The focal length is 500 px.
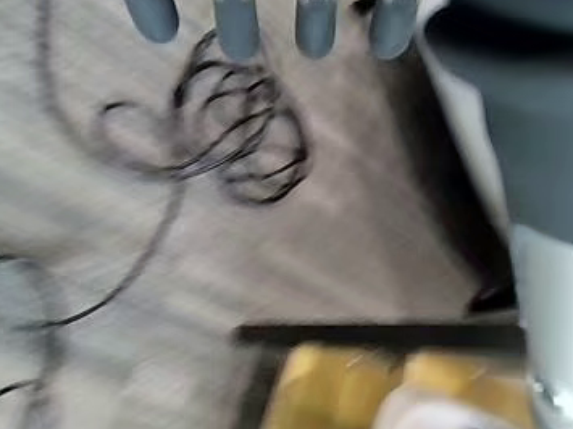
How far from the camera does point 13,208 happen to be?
55.7 cm

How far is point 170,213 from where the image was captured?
0.656 m

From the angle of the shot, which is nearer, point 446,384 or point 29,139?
point 446,384

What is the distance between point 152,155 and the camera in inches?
25.56

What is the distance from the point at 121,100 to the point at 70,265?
0.210 m

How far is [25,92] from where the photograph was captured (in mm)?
574

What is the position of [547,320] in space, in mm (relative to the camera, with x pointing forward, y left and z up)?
(103, -54, -22)

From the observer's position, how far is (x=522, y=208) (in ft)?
0.286

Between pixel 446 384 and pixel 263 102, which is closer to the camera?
pixel 446 384

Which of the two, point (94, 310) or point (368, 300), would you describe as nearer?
point (94, 310)

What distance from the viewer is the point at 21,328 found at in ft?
1.803

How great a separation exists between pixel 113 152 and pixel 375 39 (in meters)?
0.533

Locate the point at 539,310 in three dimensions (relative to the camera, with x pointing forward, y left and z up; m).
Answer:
(0.103, -0.052, -0.020)

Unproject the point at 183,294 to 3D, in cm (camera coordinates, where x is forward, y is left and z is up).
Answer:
(65.6, 13.5, -10.4)

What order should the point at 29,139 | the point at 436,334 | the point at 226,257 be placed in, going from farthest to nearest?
1. the point at 226,257
2. the point at 29,139
3. the point at 436,334

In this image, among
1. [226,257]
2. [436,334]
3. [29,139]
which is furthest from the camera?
[226,257]

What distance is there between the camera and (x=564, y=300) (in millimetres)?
96

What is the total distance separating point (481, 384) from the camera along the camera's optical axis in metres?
0.509

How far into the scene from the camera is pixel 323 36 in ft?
0.511

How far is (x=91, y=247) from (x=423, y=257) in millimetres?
586

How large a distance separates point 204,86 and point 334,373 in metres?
0.425

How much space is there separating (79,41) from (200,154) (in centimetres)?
19.4

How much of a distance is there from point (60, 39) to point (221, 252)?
0.322m
